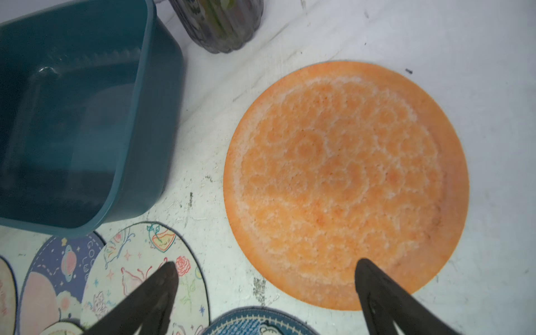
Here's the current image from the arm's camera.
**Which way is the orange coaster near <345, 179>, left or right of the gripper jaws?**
Right.

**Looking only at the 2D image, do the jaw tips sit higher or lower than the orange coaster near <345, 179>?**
Lower.

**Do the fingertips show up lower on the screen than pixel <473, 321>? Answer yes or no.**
No.

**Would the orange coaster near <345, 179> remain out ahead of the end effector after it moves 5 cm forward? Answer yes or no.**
Yes.

